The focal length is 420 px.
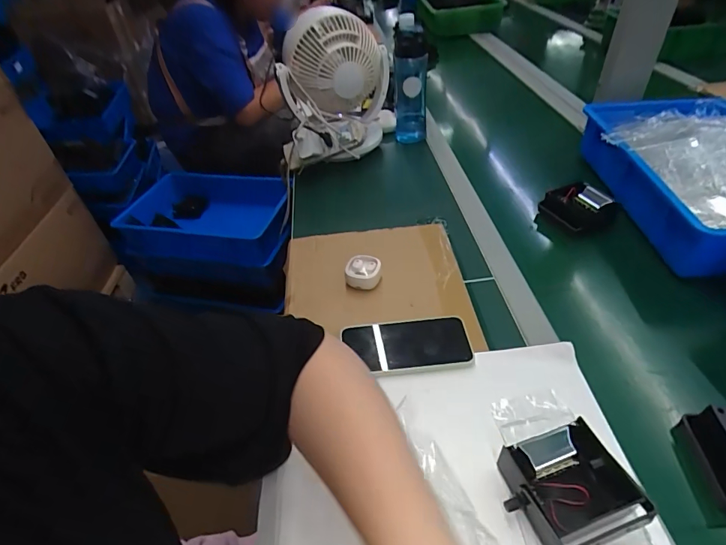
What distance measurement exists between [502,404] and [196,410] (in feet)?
1.049

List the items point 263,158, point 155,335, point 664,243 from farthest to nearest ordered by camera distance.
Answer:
point 263,158, point 664,243, point 155,335

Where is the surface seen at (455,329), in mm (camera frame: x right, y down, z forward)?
(118, 72, 542)

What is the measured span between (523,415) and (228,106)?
1.498 m

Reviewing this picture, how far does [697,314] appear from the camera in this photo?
62.8cm

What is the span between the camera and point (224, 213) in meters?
1.347

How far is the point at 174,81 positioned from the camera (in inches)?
66.57

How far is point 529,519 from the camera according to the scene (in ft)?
1.230

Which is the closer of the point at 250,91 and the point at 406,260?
the point at 406,260

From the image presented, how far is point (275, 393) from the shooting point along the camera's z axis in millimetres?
317

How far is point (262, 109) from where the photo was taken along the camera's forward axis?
59.01 inches

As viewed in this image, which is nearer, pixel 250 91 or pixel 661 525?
pixel 661 525

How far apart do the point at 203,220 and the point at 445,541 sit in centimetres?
129.7

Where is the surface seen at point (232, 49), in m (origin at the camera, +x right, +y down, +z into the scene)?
(-0.469, -0.800, 1.523)

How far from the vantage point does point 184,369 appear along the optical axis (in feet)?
0.916

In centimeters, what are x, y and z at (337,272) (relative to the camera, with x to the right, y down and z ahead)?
(-4.2, 0.1, 71.0)

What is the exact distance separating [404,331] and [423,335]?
0.081 feet

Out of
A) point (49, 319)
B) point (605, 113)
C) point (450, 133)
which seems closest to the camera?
point (49, 319)

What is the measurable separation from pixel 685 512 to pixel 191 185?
135.2 centimetres

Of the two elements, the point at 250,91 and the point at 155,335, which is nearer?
the point at 155,335

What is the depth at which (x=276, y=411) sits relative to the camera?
0.329 m

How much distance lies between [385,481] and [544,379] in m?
0.286

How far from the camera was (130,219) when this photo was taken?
1243mm
